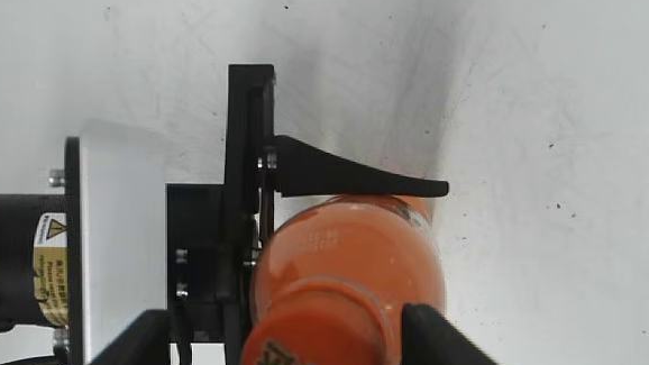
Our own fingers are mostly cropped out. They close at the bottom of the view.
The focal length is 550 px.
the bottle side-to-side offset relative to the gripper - Right 0.012 meters
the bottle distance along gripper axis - 0.017 meters
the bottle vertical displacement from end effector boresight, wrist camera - Up 0.009 meters
